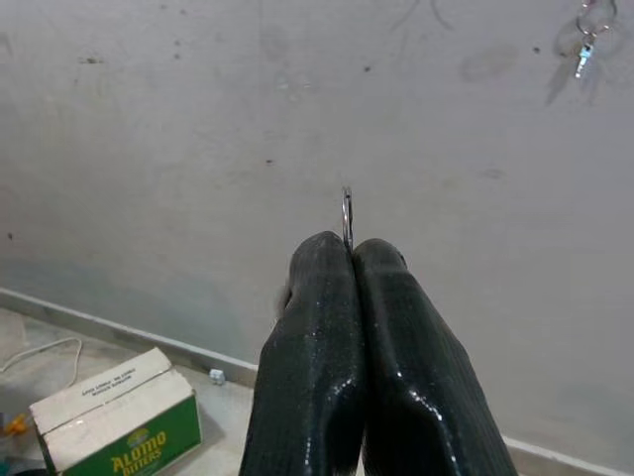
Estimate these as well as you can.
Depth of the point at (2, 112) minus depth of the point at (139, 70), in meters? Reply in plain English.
It's 0.160 meters deeper.
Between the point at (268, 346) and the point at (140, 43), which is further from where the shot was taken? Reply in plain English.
The point at (140, 43) is the more distant one.
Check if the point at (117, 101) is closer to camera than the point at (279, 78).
no
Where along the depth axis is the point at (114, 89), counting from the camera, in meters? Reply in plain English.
About 0.864 meters.
